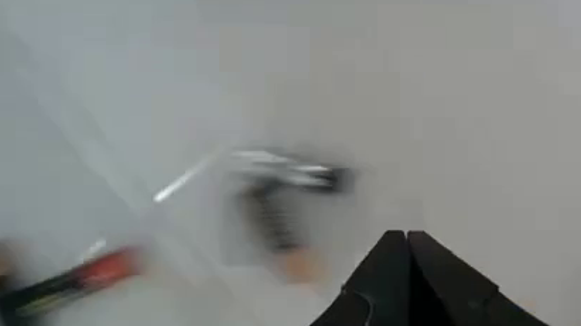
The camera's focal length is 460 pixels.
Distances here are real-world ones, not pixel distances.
- Any idea how far the spot at pixel 451,19 is from the spot at pixel 153,250? Reply in plain English.
- Straight-line distance, the spot at pixel 451,19 to the spot at pixel 153,250: 180 mm.
- Is the separation between the spot at pixel 375,109 and the camera under 100 mm? Reply YES or NO.
- NO
- whats closer to the camera the spot at pixel 403,322 or the spot at pixel 451,19
Reply in plain English.
- Weighing the spot at pixel 403,322 against the spot at pixel 451,19 for camera distance, the nearer is the spot at pixel 403,322.
